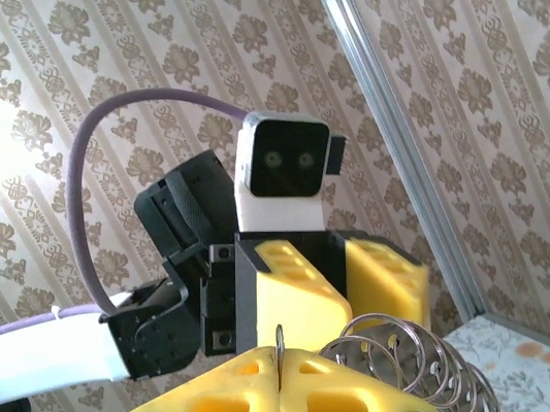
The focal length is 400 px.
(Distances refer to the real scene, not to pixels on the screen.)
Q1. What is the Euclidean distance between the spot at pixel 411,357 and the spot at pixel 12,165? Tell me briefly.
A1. Roughly 29.5 inches in a straight line.

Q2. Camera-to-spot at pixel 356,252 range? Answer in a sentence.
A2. The depth is 7.5 inches.

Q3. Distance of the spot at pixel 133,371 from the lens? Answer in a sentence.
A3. The spot at pixel 133,371 sits about 11.7 inches away.

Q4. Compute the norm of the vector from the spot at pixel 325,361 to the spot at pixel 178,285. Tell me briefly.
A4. Just about 8.8 inches.

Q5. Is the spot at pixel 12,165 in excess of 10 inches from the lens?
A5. Yes.

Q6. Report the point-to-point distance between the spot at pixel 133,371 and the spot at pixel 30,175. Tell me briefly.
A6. Estimated: 21.0 inches.

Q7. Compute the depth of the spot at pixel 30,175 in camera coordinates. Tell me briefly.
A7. About 27.1 inches.

